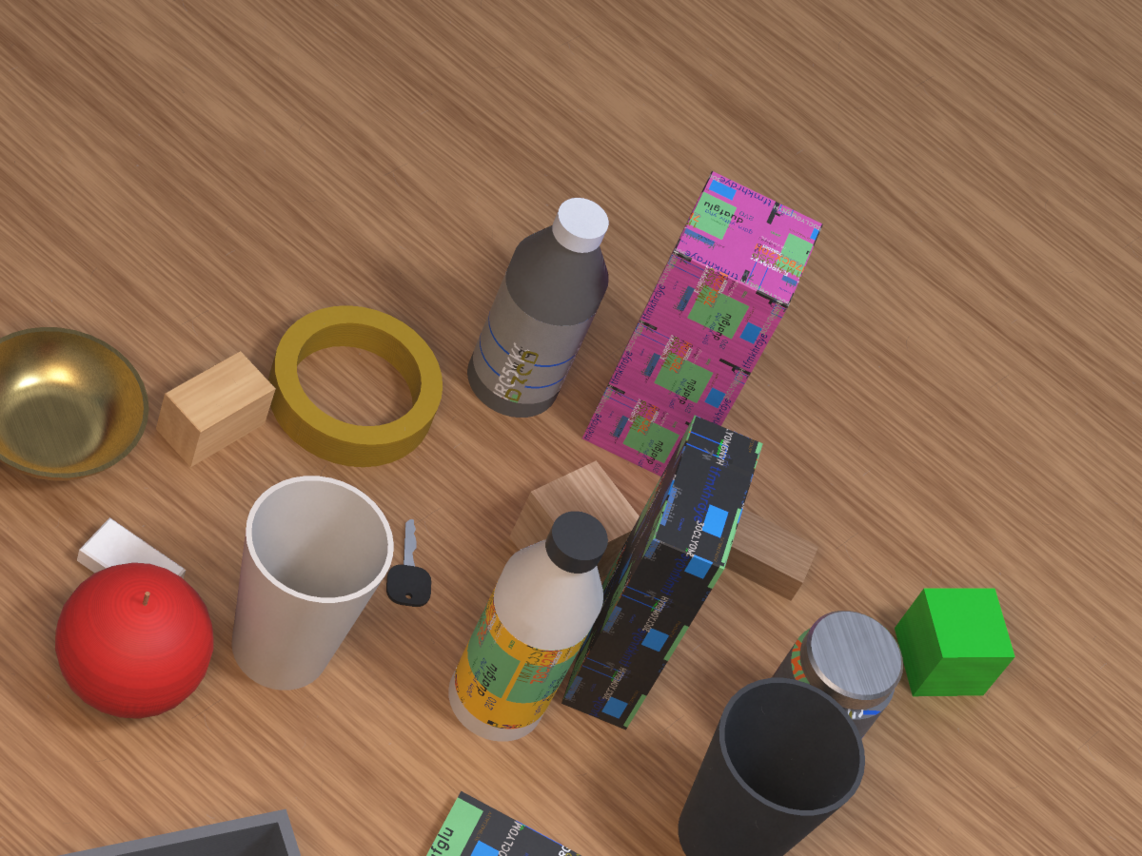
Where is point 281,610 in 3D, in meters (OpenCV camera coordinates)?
(-0.151, 0.095, 1.320)

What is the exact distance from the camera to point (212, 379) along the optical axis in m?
1.462

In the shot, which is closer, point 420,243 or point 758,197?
point 758,197

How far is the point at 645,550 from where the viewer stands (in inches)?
52.04

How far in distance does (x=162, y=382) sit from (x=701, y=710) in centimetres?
37.2

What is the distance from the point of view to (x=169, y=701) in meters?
1.331

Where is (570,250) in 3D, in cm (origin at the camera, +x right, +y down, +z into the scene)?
(0.0, -10.2, 145.2)

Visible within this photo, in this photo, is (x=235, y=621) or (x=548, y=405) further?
(x=548, y=405)

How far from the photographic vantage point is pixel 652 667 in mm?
1392

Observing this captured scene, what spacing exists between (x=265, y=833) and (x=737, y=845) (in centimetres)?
25.5

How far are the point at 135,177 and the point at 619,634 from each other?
45.0 centimetres

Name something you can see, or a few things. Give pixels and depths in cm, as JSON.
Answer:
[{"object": "box", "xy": [663, 572], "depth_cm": 132.5}, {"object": "bowl", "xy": [67, 404], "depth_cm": 146.5}]

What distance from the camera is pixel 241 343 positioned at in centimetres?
152.9

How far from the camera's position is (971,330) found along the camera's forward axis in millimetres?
1703

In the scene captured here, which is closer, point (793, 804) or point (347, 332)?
point (793, 804)

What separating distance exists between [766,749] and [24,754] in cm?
40.4

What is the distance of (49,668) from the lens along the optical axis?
4.492 ft

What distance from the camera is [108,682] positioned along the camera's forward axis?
1312 millimetres
